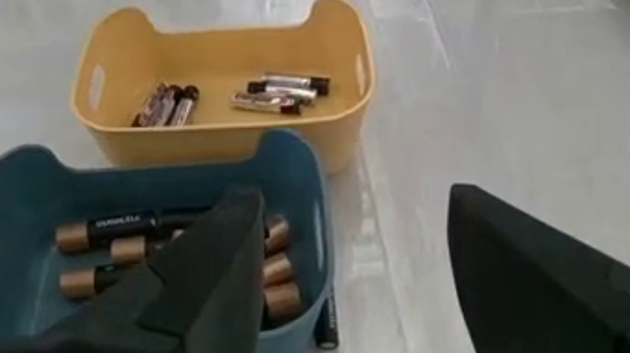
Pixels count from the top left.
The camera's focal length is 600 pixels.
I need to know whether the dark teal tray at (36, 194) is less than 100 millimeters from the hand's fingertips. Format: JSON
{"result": false}
